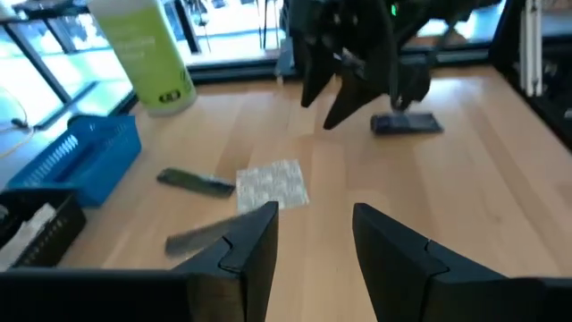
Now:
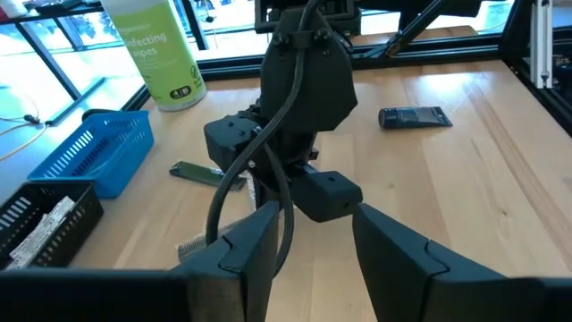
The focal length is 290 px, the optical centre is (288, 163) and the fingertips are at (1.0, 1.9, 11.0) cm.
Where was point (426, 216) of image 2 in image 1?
[420, 222]
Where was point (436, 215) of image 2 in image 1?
[430, 220]
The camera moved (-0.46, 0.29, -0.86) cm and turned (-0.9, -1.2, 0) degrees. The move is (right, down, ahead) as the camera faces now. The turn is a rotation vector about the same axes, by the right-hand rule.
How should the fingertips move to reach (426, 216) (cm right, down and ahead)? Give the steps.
Match in image 1: (420, 222)
Lens distortion: small
Without the rotation = (420, 222) rotated by (0.9, 1.2, 0) degrees = (427, 218)
Disparity in y = 218 - 216 = 2 px, too small to triangulate
Depth by eye ≈ 32.4 cm
Right of the camera = (x - centre x) · depth / focal length = (426 - 288) · 32.4 / 290 = 15.4 cm
Down from the camera = (y - centre y) · depth / focal length = (216 - 163) · 32.4 / 290 = 5.9 cm
Offset = (right, down, depth) - fingertips = (15.4, 5.9, 32.4) - (1.0, 1.9, 11.0) = (14.4, 4.0, 21.4) cm
Between the fingers? no
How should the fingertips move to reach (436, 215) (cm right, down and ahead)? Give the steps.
Match in image 1: (430, 220)
Lens distortion: small
Without the rotation = (430, 220) rotated by (0.9, 1.2, 0) degrees = (437, 216)
Disparity in x = 437 - 436 = 1 px, too small to triangulate
Depth by eye ≈ 32.4 cm
Right of the camera ≈ 16.7 cm
Down from the camera ≈ 5.8 cm
Offset = (right, down, depth) - fingertips = (16.7, 5.8, 32.4) - (1.0, 1.9, 11.0) = (15.7, 3.9, 21.4) cm
Between the fingers? no
